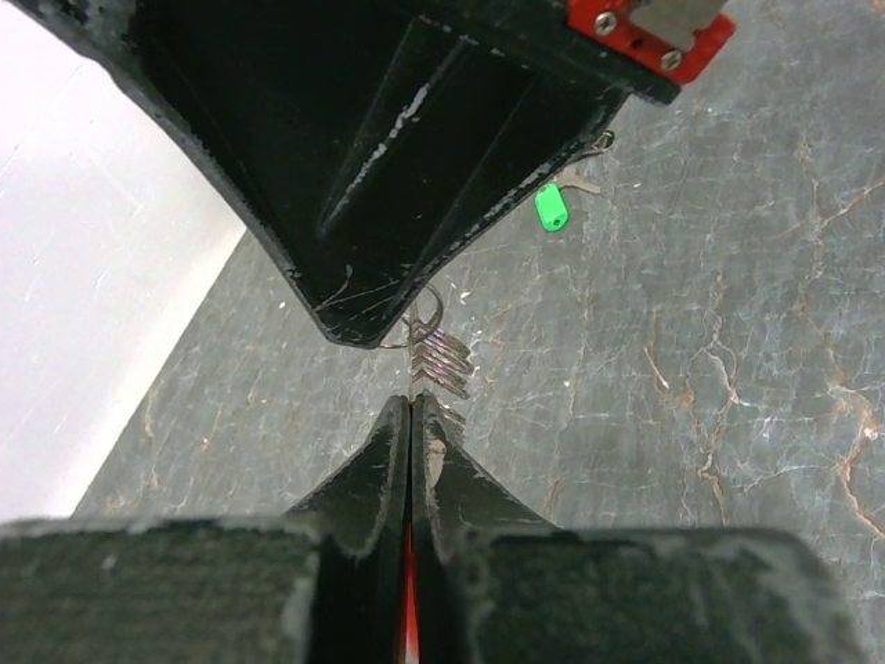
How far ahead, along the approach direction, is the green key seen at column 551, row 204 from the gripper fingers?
Something like 31.2cm.

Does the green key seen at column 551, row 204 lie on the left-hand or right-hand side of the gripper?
Right!

